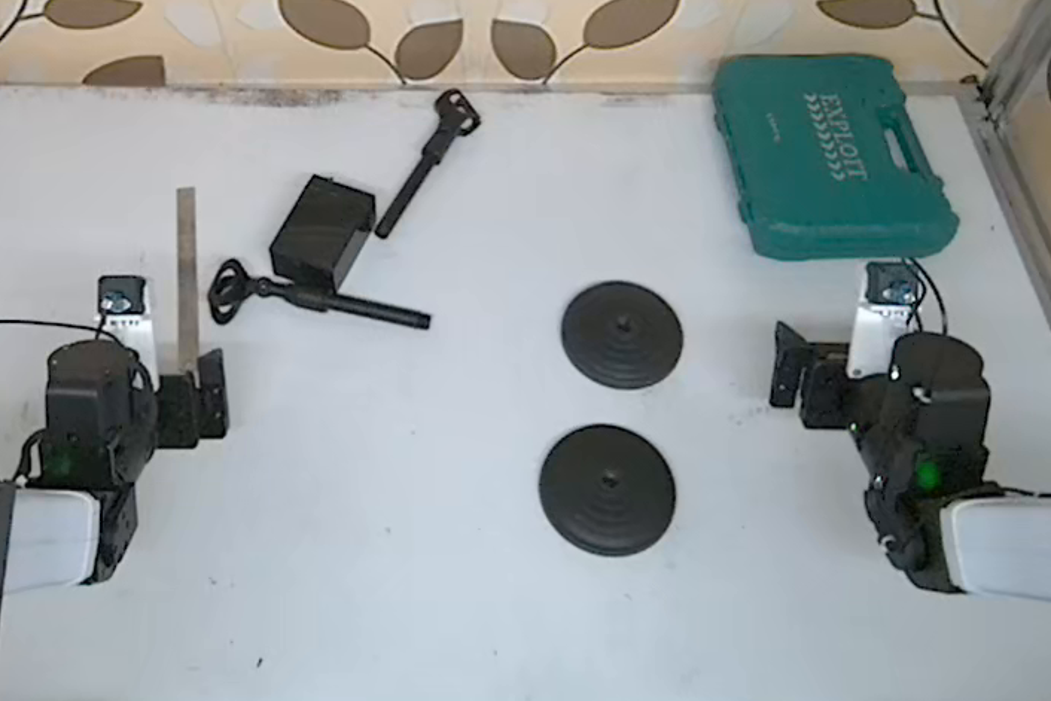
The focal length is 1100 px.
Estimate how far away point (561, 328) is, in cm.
102.5
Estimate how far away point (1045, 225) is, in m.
1.17
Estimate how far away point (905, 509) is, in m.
0.72
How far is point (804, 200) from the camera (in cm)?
108.8
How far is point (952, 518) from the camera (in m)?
0.68
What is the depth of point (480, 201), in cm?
113.3
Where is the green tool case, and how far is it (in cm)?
(822, 157), 110.1 cm
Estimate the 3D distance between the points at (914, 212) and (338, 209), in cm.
56.8
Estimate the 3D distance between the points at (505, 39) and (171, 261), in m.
0.44
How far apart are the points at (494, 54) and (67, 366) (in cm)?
64.8
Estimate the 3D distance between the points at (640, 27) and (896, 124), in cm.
28.7
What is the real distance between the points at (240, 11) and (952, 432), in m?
0.79
